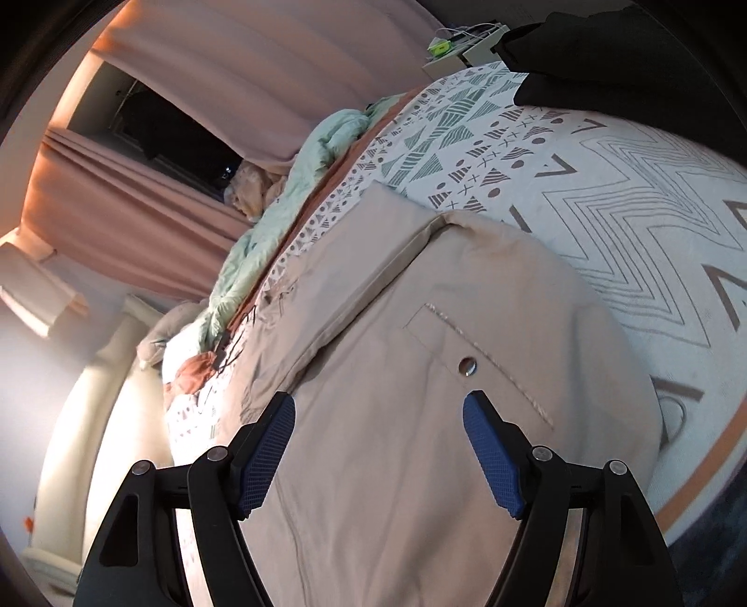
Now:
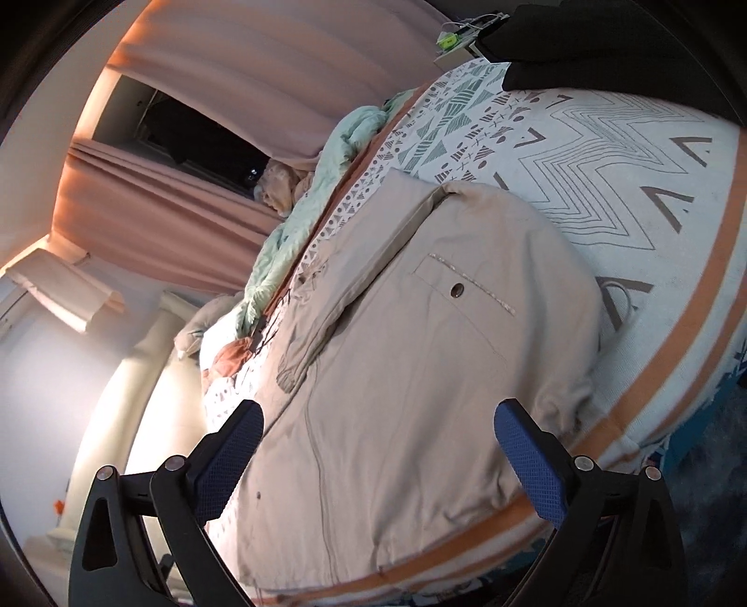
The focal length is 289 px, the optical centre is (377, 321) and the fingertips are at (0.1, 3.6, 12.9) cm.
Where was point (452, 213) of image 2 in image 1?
[455, 251]
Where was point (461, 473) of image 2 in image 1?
[472, 589]
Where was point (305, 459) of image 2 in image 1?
[277, 523]
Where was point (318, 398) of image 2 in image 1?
[289, 456]
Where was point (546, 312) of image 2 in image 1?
[588, 425]
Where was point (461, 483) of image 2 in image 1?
[472, 599]
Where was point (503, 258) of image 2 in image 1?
[534, 337]
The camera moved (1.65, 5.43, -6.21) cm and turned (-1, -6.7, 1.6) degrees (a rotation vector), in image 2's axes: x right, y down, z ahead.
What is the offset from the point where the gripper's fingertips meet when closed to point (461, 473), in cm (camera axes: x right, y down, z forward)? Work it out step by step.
Same point in image 1: (472, 589)
Lens distortion: too large to triangulate
Estimated depth ~ 15.8 cm
Right of the camera ~ 5.3 cm
Down from the camera ~ 9.5 cm
From the fingertips = (right, down, depth) - fingertips = (5.3, 9.5, 15.8) - (0.1, 3.6, 12.9) = (5.2, 5.9, 2.9) cm
Between the fingers? no
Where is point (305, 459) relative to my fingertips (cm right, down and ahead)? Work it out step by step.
Same point in image 1: (277, 523)
Lens distortion: too large to triangulate
Estimated depth ~ 33.7 cm
Right of the camera ~ -9.3 cm
Down from the camera ~ 17.9 cm
From the fingertips = (right, down, depth) - fingertips = (-9.3, 17.9, 33.7) - (0.1, 3.6, 12.9) = (-9.4, 14.3, 20.8) cm
Between the fingers? no
